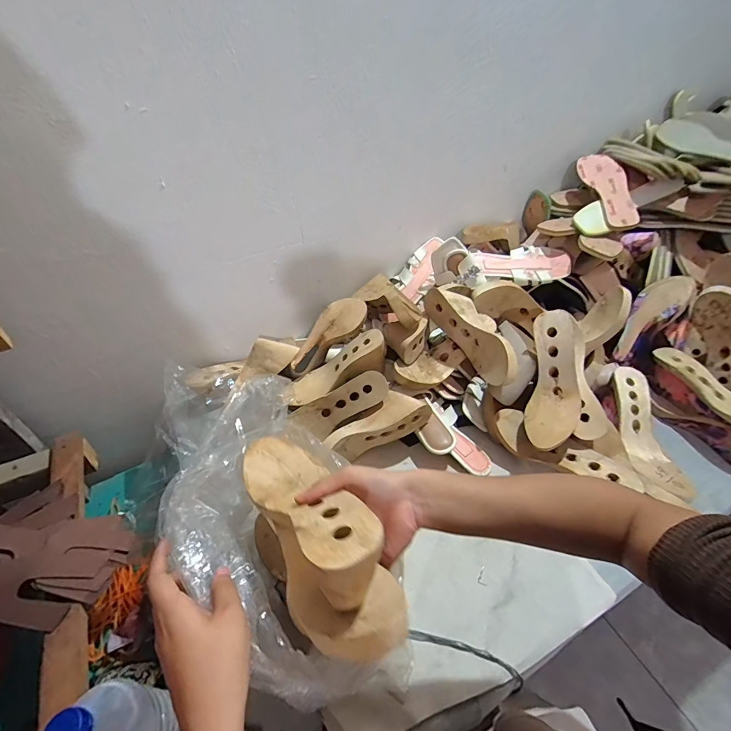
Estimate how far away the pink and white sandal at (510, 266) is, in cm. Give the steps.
Opposite edges: (431, 260), (571, 271)
Physical span ≈ 30.8 cm
Span in pixels = √((571 − 431)² + (271 − 260)²) = 140 px
Focal length ≈ 380 px
Distance from the camera = focal length × physical span ÷ span in pixels = 380 × 30.8 ÷ 140 = 83.6 cm
